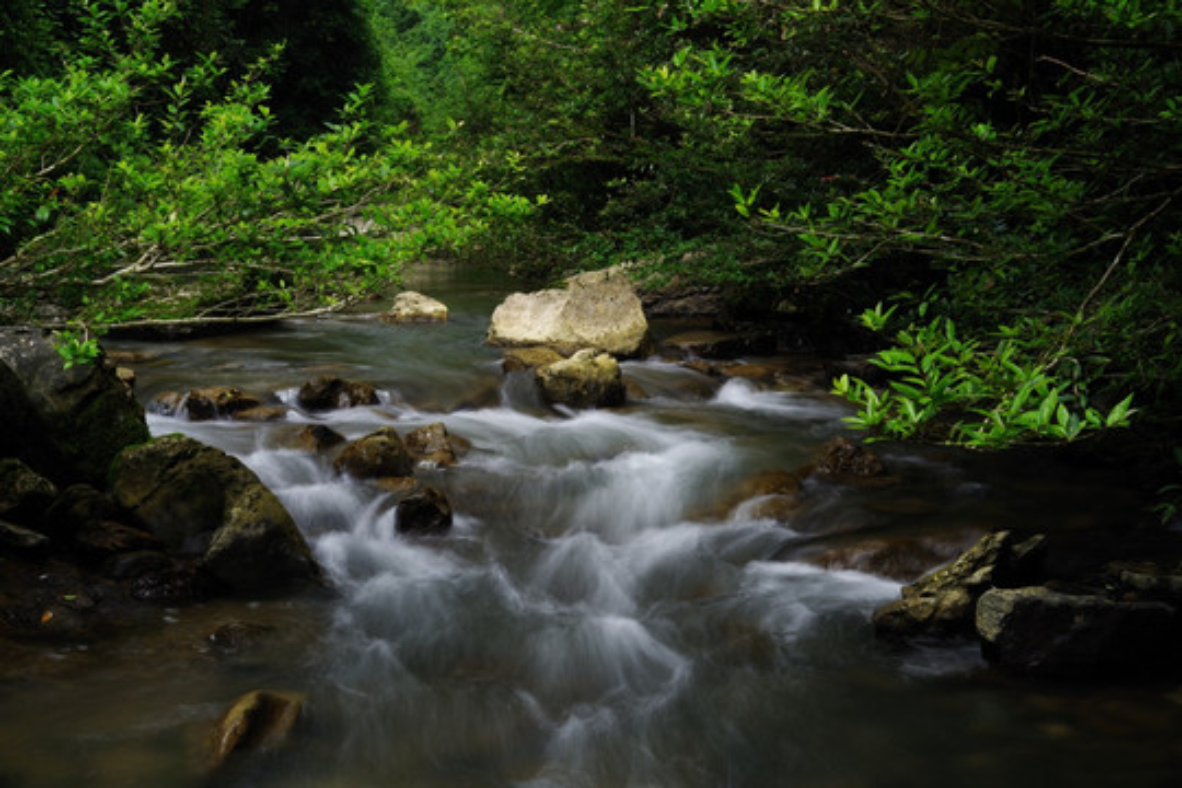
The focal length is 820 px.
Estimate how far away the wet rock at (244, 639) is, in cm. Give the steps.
Edges: (207, 640), (274, 630)
Physical size ≈ 38.9 cm
Apparent size = √((274 − 207)² + (640 − 630)²) = 68 px
Depth = focal length × physical size / apparent size = 820 × 38.9 / 68 = 469.1 cm
